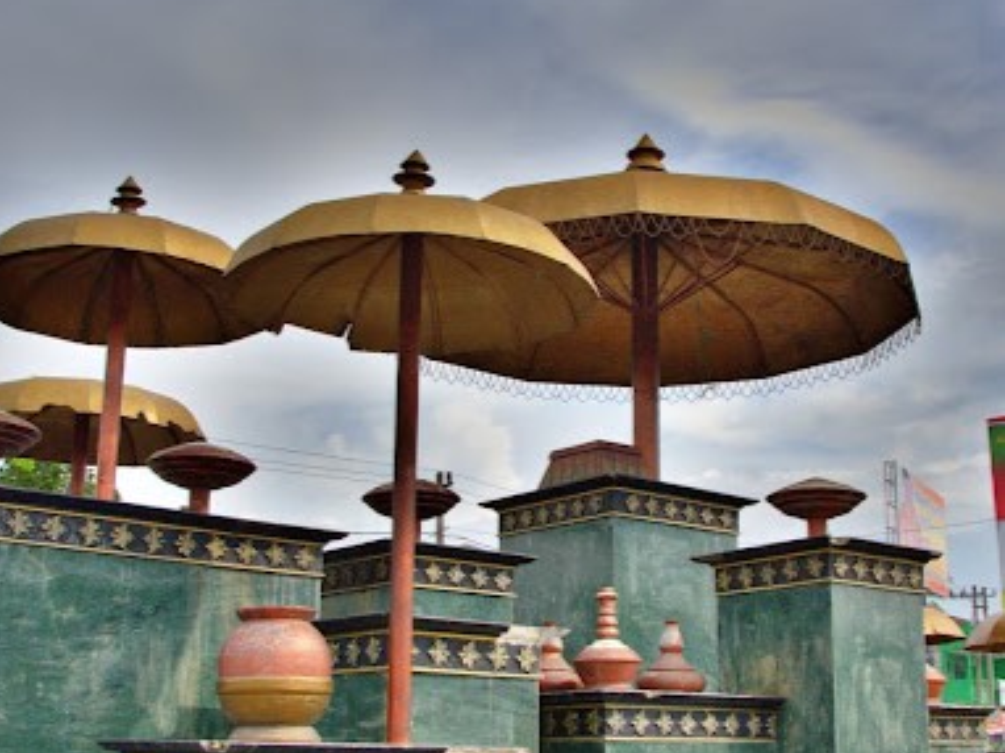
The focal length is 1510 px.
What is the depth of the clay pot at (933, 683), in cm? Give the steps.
Edges: (931, 664), (936, 704)
Real span ≈ 35.9 cm
Apparent span = √((936 - 931)² + (704 - 664)²) = 40 px
Depth = focal length × real span / apparent span = 1510 × 35.9 / 40 = 1355.2 cm
